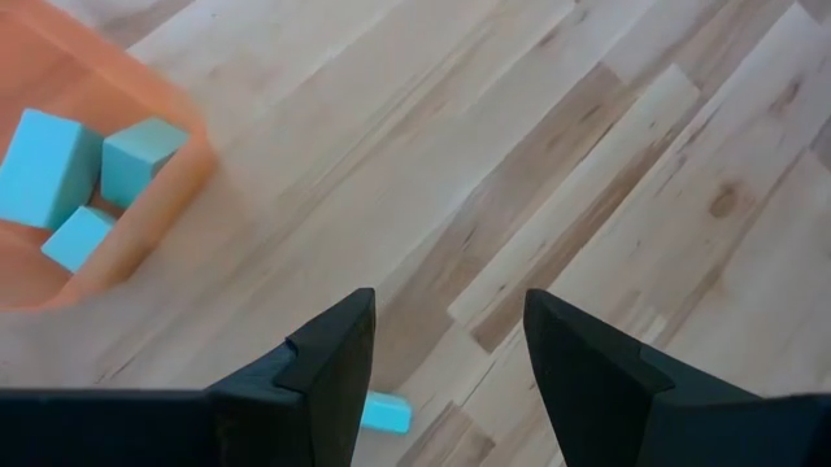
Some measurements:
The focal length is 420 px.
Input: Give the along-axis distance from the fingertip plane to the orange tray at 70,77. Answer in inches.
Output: 7.2 inches or so.
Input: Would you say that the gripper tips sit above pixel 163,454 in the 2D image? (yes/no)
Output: Yes.
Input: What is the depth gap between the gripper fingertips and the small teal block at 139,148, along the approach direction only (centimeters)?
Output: Looks like 14.5 centimeters.
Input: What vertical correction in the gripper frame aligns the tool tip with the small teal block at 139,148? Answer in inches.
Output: The gripper should go 0.9 inches up.
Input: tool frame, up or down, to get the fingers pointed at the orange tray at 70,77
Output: Go up.
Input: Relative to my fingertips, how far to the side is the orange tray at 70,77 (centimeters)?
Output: About 22.9 centimeters left.
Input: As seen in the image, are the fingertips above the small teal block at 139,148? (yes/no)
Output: No.
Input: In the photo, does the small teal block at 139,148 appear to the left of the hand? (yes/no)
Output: yes
